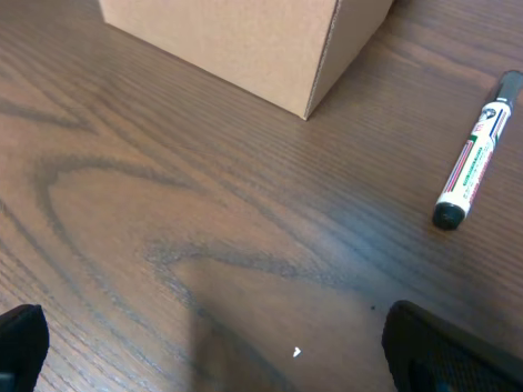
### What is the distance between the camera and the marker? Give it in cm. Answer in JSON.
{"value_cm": 20.8}

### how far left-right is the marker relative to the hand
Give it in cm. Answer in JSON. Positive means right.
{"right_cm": 15.3}

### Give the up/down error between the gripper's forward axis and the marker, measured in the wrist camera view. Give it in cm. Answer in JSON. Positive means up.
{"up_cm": 1.0}

